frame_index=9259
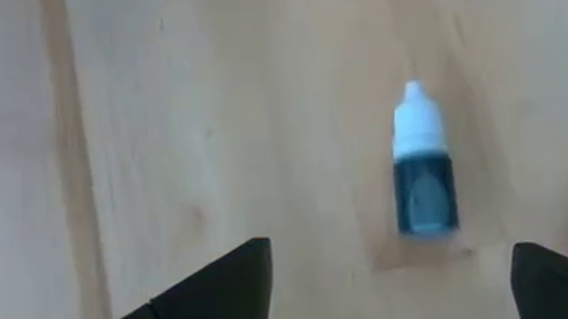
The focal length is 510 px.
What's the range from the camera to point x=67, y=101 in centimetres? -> roughly 20 centimeters
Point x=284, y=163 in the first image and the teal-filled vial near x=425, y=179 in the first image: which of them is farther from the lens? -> point x=284, y=163 in the first image
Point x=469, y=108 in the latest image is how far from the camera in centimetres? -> roughly 17 centimeters
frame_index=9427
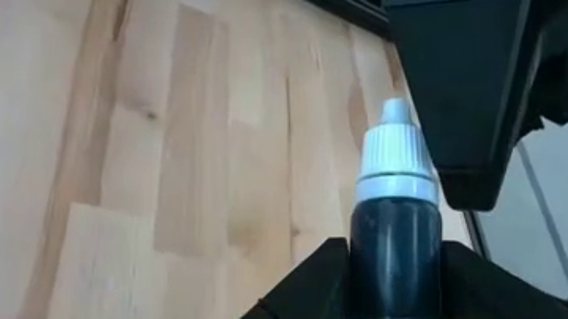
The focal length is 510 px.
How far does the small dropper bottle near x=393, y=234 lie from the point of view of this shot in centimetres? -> roughly 10 centimeters
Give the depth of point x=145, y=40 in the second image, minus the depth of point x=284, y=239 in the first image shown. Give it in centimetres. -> 21 centimeters
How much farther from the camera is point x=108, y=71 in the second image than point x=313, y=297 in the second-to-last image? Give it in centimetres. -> 18 centimeters
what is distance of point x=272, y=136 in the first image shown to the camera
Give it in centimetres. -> roughly 18 centimeters
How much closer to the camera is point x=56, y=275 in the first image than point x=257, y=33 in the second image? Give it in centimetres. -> 26 centimeters
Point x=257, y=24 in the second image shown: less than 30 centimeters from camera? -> no
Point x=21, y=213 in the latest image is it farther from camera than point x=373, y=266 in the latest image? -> yes
